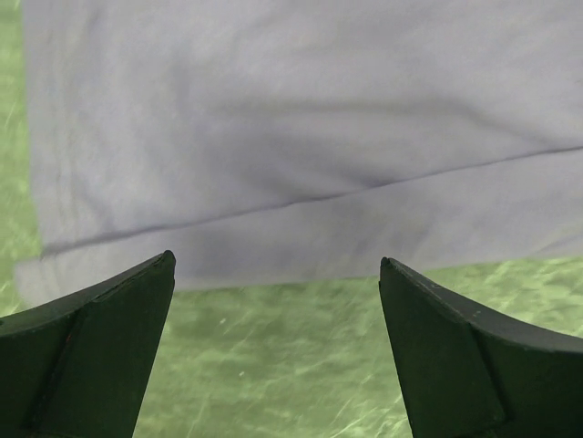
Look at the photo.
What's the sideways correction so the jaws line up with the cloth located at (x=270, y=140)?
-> 6 millimeters left
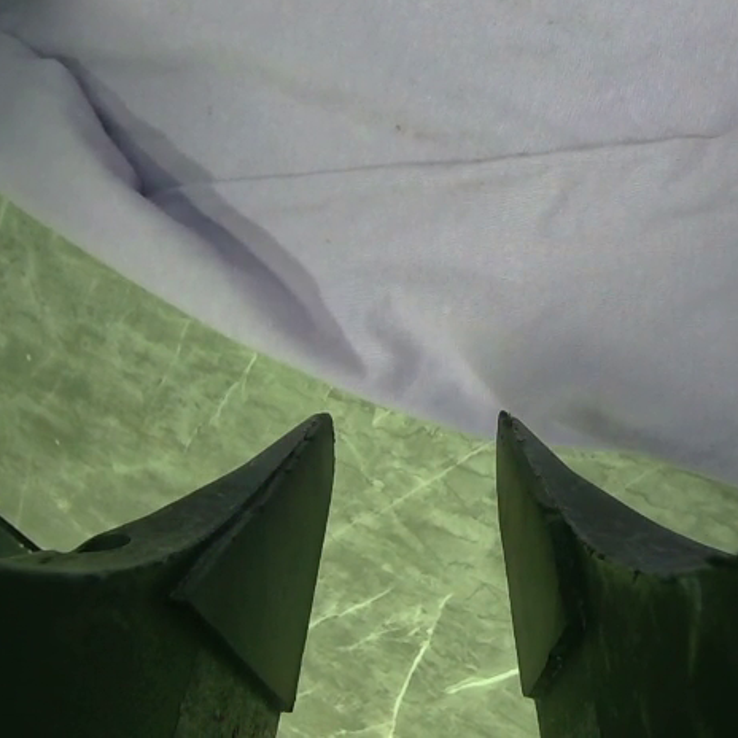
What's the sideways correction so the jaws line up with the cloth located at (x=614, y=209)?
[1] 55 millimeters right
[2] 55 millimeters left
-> [1] 55 millimeters right
